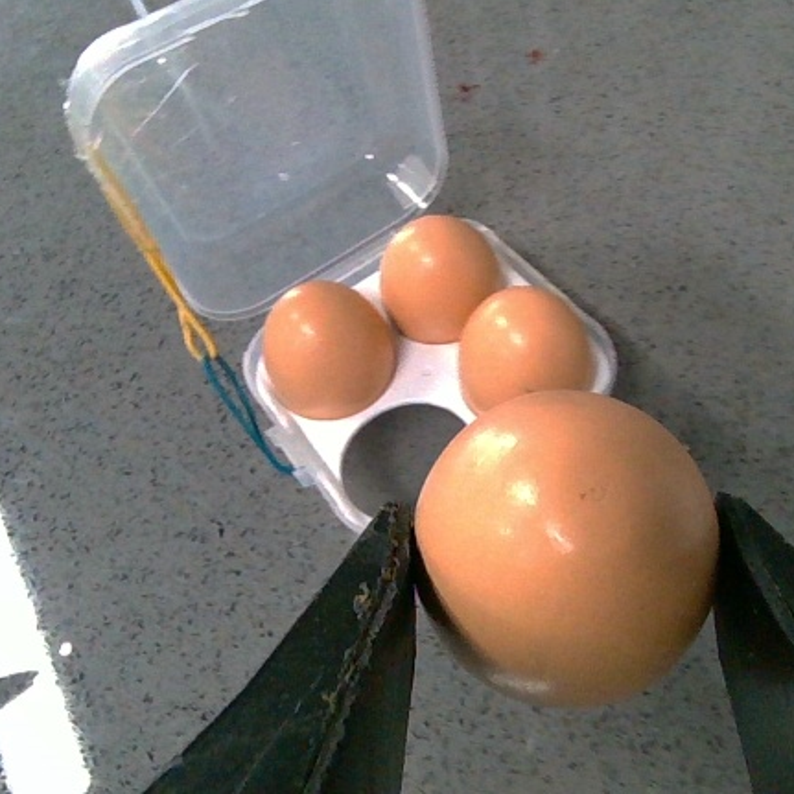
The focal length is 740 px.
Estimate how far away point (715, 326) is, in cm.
28.1
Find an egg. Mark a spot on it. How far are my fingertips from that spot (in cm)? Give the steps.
Where the fingertips would meet: at (543, 525), depth ~ 10.0 cm
Egg: at (568, 522), depth ~ 8.4 cm
Forward = object depth - fingertip depth = 8.4 - 10.0 = -1.6 cm
Right of the fingertips ~ 0.2 cm
Down from the fingertips ~ -0.4 cm
Distance = sqrt(forward**2 + right**2 + down**2) = sqrt((-1.6)**2 + 0.2**2 + (-0.4)**2) = 1.7 cm
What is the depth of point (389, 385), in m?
0.243
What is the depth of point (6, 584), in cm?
25.1
